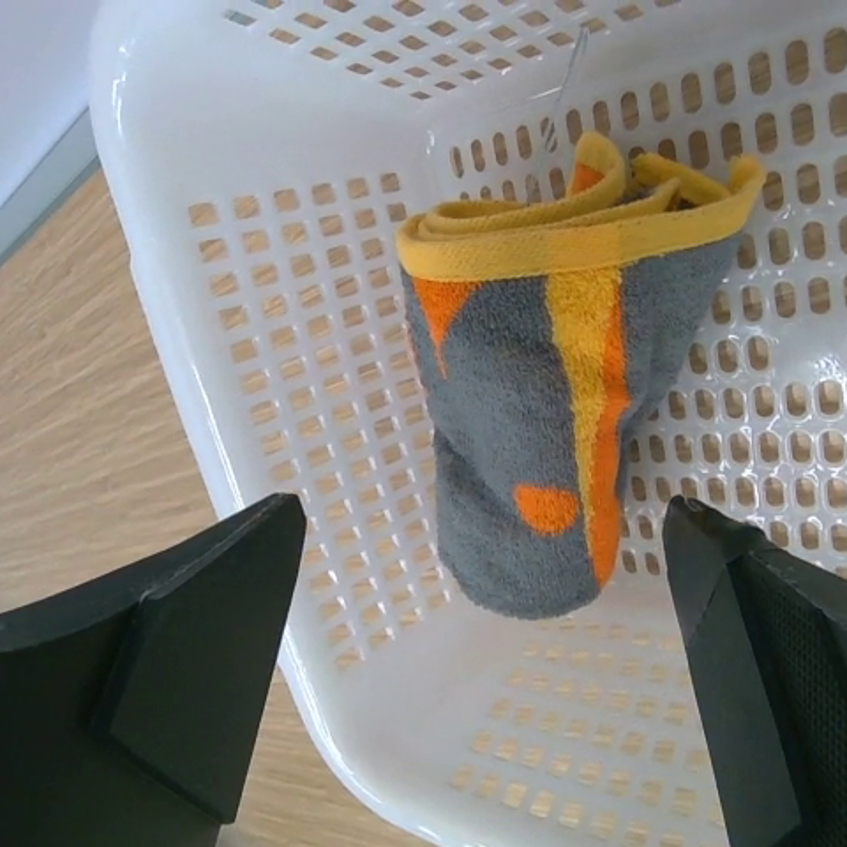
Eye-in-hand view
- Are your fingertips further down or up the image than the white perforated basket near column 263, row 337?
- Down.
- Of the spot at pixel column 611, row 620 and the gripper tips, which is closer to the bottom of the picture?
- The spot at pixel column 611, row 620.
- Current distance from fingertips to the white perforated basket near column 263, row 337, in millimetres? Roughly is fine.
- 112 millimetres.
